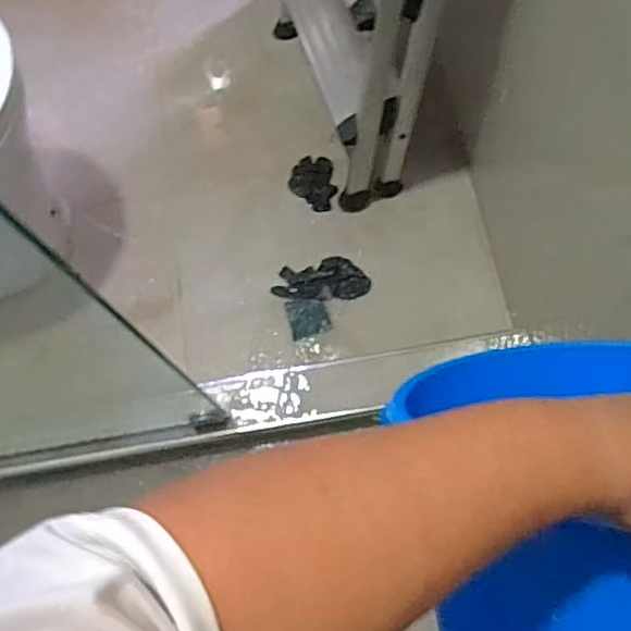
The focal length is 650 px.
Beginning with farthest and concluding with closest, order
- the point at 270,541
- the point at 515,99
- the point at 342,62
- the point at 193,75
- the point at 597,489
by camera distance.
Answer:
the point at 193,75 > the point at 342,62 > the point at 515,99 > the point at 597,489 > the point at 270,541

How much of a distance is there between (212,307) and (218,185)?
0.818ft

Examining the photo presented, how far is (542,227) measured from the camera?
1.004 meters

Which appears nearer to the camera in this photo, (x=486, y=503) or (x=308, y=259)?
(x=486, y=503)

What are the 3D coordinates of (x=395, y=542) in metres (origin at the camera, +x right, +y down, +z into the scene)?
(0.027, 0.075, 0.217)

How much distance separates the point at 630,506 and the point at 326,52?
1.098 meters

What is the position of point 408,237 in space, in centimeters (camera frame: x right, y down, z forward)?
(17.8, -14.9, 124.9)

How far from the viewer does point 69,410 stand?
119.7cm

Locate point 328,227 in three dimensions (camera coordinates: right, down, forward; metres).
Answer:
(0.024, -0.170, 1.269)

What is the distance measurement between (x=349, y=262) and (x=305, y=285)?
0.314ft

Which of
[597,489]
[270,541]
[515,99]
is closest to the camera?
[270,541]

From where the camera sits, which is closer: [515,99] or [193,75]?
[515,99]

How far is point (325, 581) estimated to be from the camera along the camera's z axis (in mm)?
211

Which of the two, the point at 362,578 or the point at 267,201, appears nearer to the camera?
the point at 362,578

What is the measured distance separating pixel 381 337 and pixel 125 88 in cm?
77.9

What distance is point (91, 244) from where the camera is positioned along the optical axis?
50.39 inches

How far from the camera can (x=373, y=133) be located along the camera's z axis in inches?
42.87

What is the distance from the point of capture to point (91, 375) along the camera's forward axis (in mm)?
1192

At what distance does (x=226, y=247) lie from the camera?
1.231 meters

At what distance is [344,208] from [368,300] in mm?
187

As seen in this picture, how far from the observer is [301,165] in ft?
4.265

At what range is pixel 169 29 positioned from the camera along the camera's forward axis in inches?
57.02

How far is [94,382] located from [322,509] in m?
1.056
